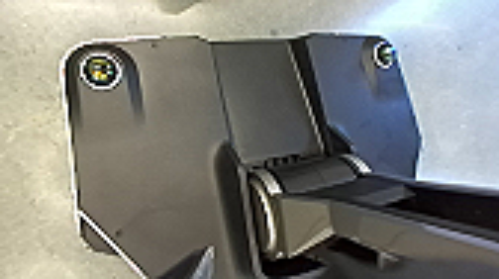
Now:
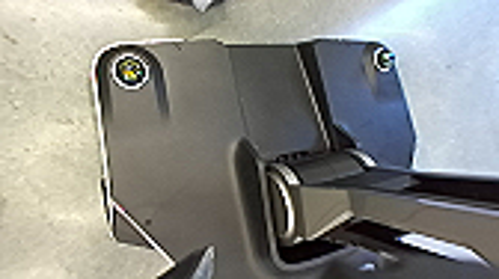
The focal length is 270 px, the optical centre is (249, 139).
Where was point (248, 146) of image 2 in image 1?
[230, 151]
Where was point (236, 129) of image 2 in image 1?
[217, 132]
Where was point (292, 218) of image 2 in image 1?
[273, 231]
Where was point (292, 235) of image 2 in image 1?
[274, 249]
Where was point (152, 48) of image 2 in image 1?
[125, 46]
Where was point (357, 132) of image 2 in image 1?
[354, 134]
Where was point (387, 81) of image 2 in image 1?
[389, 78]
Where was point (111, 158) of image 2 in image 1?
[78, 165]
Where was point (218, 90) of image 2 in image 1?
[199, 90]
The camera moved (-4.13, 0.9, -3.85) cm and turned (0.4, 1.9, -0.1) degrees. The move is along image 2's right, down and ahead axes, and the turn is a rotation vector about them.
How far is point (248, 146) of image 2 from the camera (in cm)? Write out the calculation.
Same point in image 1: (230, 151)
Lens distortion: small
Without the rotation = (230, 151) rotated by (-0.4, -1.9, 0.1) degrees = (221, 153)
Shift in x = 221 - 248 = -27 px
Pixels from centre = 221 - 249 = -28 px
Depth = (focal length · move right - pixels from centre · move ahead) / shift = (270 · (-4.13) - (-28) · (-3.85)) / (-27) = (-1115.1 - 107.8) / (-27) = -1222.9 / (-27) = 45.3 cm
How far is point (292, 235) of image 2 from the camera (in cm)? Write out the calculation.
Same point in image 1: (274, 249)
Lens distortion: small
Without the rotation = (274, 249) rotated by (-0.4, -1.9, 0.1) degrees = (265, 251)
Shift in x = 265 - 292 = -27 px
Pixels from centre = 265 - 249 = 16 px
Depth = (focal length · move right - pixels from centre · move ahead) / shift = (270 · (-4.13) - 16 · (-3.85)) / (-27) = (-1115.1 - (-61.6)) / (-27) = -1053.5 / (-27) = 39.0 cm
